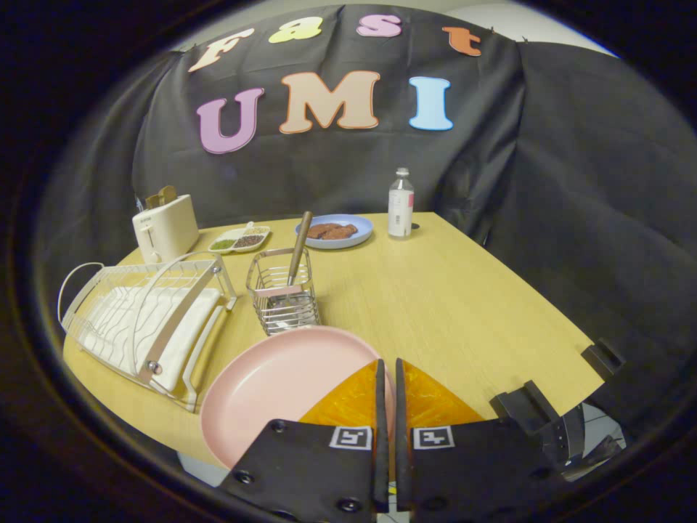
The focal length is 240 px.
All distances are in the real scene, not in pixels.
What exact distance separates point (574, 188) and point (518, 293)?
0.612 m

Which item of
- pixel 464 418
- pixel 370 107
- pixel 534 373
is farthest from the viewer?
pixel 370 107

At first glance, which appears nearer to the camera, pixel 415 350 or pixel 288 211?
pixel 415 350

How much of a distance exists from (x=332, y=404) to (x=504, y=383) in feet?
0.750

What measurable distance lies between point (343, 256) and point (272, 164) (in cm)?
55.0

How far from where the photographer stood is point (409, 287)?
397mm

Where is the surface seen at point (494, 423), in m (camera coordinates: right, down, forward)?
(0.047, 0.065, 0.052)

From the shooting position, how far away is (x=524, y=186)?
0.710 meters

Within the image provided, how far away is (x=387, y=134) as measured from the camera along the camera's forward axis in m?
0.738

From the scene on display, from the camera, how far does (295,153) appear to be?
768 millimetres

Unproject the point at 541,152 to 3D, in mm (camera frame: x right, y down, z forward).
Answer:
(701, -506, 590)

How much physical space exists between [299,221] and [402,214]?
1.184ft

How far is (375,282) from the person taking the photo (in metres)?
0.423

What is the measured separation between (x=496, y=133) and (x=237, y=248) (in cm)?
103.2

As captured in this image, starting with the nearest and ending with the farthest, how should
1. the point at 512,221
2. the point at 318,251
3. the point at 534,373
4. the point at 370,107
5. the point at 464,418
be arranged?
the point at 464,418 < the point at 534,373 < the point at 318,251 < the point at 370,107 < the point at 512,221

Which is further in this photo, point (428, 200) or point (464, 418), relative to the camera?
point (428, 200)

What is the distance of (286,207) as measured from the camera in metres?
0.866

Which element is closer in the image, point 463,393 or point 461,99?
point 463,393

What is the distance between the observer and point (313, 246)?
559mm

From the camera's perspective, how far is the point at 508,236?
2.738 feet

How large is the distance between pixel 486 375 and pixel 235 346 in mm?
340

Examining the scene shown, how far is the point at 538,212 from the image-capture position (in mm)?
670

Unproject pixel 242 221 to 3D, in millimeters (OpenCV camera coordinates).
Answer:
(-435, -182, 886)
